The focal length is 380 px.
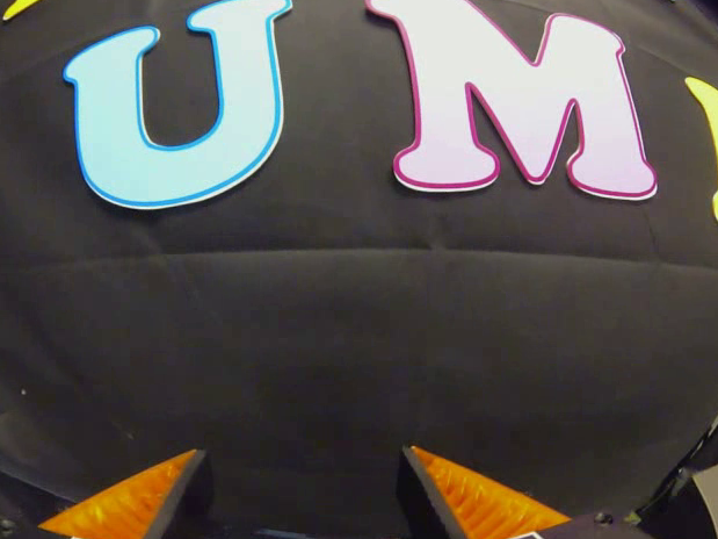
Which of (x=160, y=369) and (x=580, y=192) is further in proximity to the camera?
(x=160, y=369)

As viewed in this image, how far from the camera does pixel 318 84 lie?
0.37 m

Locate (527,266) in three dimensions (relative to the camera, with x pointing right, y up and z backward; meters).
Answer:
(0.197, 0.009, -0.415)

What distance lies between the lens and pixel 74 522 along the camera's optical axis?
0.06 meters

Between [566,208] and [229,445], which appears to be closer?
[566,208]

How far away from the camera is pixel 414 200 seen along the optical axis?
402 millimetres

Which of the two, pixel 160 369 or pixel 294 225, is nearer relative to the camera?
pixel 294 225

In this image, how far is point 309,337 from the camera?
1.441ft

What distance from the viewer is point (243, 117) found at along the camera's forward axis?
38.1 centimetres

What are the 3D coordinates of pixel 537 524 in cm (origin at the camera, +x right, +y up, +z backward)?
(5.7, -8.2, -7.8)

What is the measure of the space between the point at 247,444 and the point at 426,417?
0.866ft

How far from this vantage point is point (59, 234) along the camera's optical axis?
1.349 feet

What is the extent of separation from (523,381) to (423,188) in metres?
0.30

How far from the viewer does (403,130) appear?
0.39 metres

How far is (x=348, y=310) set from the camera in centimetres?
43.1

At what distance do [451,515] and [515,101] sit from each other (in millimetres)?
443

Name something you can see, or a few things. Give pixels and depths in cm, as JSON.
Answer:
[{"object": "black cloth wall", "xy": [309, 347], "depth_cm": 44.3}]

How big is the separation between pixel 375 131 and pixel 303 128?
7.6 cm
